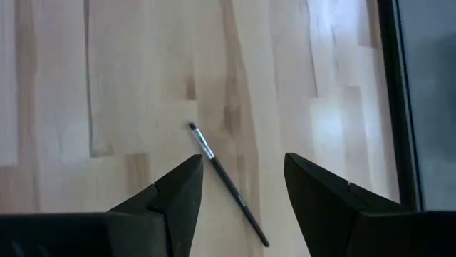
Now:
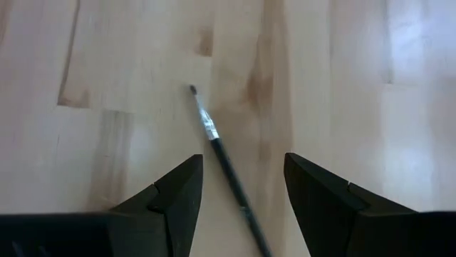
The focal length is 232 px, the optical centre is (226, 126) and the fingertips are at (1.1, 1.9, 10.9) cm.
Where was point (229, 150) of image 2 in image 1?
[222, 164]
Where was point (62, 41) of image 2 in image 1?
[82, 105]
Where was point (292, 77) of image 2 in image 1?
[252, 105]
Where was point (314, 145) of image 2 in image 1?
[272, 153]
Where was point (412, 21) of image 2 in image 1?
[327, 52]
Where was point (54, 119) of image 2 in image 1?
[90, 169]
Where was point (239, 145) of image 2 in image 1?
[226, 160]
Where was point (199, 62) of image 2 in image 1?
[187, 105]
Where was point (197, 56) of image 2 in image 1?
[185, 100]
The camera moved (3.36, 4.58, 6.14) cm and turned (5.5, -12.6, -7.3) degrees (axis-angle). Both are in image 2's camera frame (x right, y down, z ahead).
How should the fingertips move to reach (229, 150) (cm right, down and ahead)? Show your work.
Same point in image 1: (222, 164)
Lens distortion: small
Corrected for the turn = (222, 164) rotated by (-5.5, 12.6, 7.3) degrees = (268, 191)
Parallax in y = 191 - 150 = 41 px
Pixels from centre = 191 - 126 = 65 px
Depth = (focal length × move down - pixels from centre × move ahead) / parallax = (232 × 4.58 - 65 × 6.14) / 41 = (1062.56 - 399.1) / 41 = 663.46 / 41 = 16.2 cm
Right of the camera = (x - centre x) × depth / focal length = (229 - 226) × 16.2 / 232 = 0.2 cm
Down from the camera = (y - centre y) × depth / focal length = (150 - 126) × 16.2 / 232 = 1.7 cm
From the fingertips = (right, down, depth) - fingertips = (0.2, 1.7, 16.2) - (1.1, 1.9, 10.9) = (-0.9, -0.2, 5.3) cm
Is that point where the fingertips would close? no
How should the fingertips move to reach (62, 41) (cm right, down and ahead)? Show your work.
Same point in image 1: (82, 105)
Lens distortion: small
Corrected for the turn = (82, 105) rotated by (-5.5, 12.6, 7.3) degrees = (148, 115)
Parallax in x = 148 - 62 = 86 px
Pixels from centre = 148 - 226 = -78 px
Depth = (focal length × move right - pixels from centre × move ahead) / parallax = (232 × 3.36 - (-78) × 6.14) / 86 = (779.52 - (-478.92)) / 86 = 1258.44 / 86 = 14.6 cm
Right of the camera ≈ -10.5 cm
Down from the camera ≈ -5.4 cm
From the fingertips = (right, down, depth) - fingertips = (-10.5, -5.4, 14.6) - (1.1, 1.9, 10.9) = (-11.6, -7.3, 3.7) cm
Is that point where the fingertips would close? no
